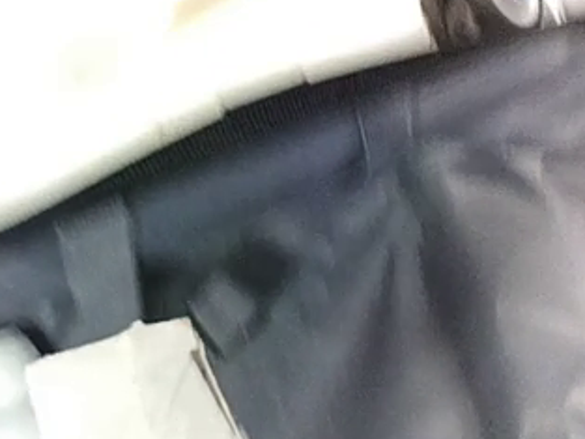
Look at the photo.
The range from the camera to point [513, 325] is 0.342 metres.
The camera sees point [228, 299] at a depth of 0.266 metres.
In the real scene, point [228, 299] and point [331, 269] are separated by 0.055 metres, point to point.
